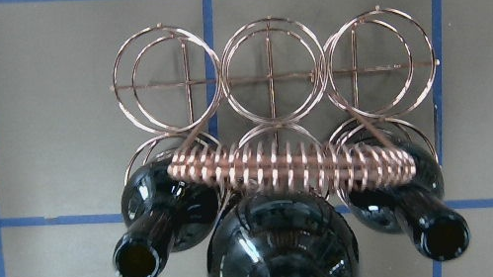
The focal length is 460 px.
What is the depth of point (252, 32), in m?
0.47
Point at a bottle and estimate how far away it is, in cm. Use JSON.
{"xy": [170, 214], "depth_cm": 27.8}
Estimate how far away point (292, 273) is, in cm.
16.0
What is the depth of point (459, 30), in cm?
47.3
